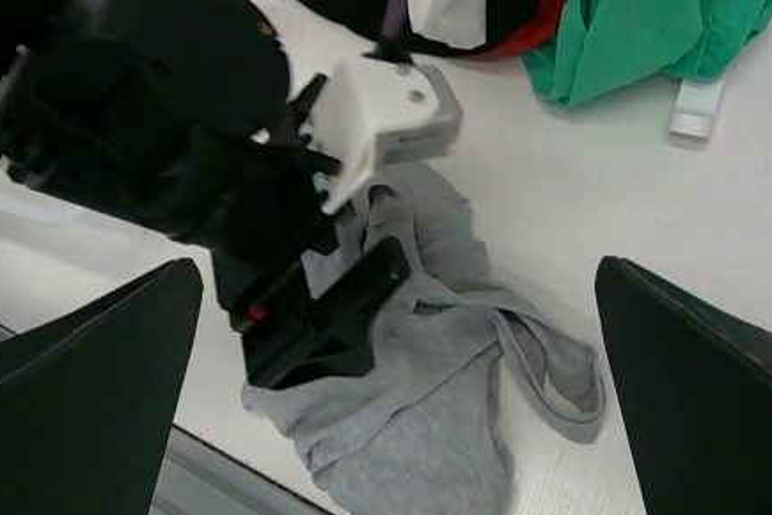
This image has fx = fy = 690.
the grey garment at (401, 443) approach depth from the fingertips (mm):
69
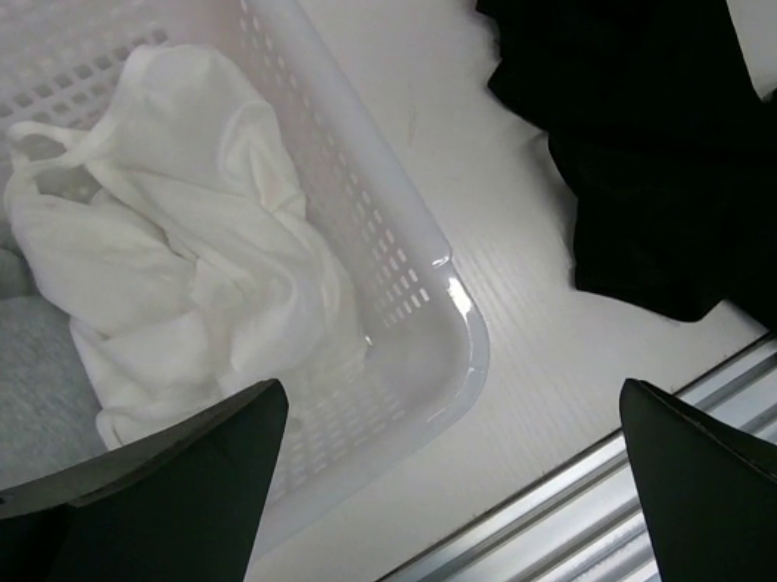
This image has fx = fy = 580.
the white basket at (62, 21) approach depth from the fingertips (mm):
190
